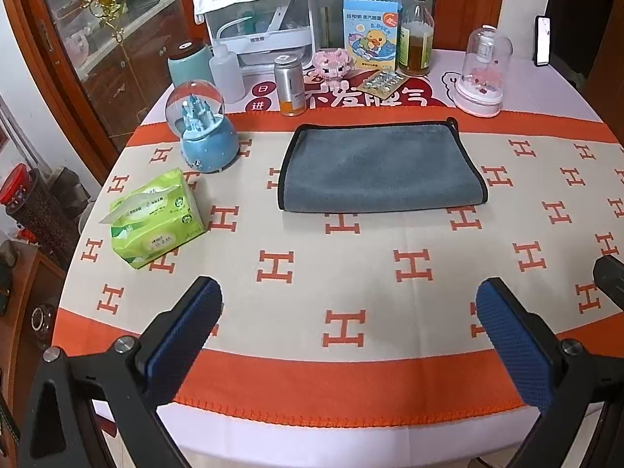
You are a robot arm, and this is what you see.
Question: In Hebrew reading order, which of the bottle seen at (416, 36) or the green tissue pack would be read last?
[A] the bottle [B] the green tissue pack
Answer: B

Question: Which image direction, right or left, takes a centred tool away from the blue snow globe?
[A] right [B] left
Answer: A

Question: A person faces the camera. To push the blue snow globe toward the bottle seen at (416, 36), which way should they slide it, their right or left?
[A] left [B] right
Answer: A

Question: For a time-of-flight sensor at the lens, would the bottle seen at (416, 36) or the green tissue pack return its echo earlier? Select the green tissue pack or the bottle seen at (416, 36).
[A] the bottle [B] the green tissue pack
Answer: B

Question: To centre the green tissue pack in the shot, which way should the camera pan, left or right?
[A] right [B] left
Answer: B

